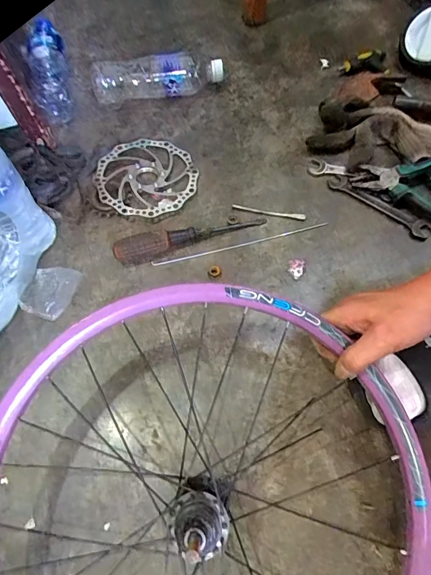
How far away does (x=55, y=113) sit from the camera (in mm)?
637

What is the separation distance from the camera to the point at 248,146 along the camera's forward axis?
0.619 m

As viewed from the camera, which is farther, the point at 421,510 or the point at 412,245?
the point at 412,245

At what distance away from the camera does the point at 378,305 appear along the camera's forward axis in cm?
36.7

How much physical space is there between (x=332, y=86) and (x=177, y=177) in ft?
0.999

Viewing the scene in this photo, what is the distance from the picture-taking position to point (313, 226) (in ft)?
1.808

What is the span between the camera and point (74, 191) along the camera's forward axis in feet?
1.933

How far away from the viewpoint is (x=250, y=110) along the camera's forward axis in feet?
2.145

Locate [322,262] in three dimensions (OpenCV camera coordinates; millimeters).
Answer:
(144, -33, 526)

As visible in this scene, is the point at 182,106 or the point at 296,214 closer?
the point at 296,214

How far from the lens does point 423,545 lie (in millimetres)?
355

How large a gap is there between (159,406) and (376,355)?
0.251 m

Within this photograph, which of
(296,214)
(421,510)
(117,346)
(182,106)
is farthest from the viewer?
(182,106)

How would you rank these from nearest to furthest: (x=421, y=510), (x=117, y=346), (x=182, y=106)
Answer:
1. (x=421, y=510)
2. (x=117, y=346)
3. (x=182, y=106)

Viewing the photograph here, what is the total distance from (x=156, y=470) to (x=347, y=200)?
438 millimetres

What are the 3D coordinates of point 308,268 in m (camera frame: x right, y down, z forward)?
(0.126, -0.025, 0.524)

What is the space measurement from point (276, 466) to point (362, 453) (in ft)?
0.316

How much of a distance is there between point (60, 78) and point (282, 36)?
15.78 inches

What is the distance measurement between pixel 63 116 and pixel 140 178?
0.630 feet

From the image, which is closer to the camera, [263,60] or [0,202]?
[0,202]

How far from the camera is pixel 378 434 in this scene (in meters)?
0.435

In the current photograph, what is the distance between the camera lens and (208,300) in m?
0.390

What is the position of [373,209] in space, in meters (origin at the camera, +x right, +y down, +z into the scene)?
(0.225, -0.111, 0.553)
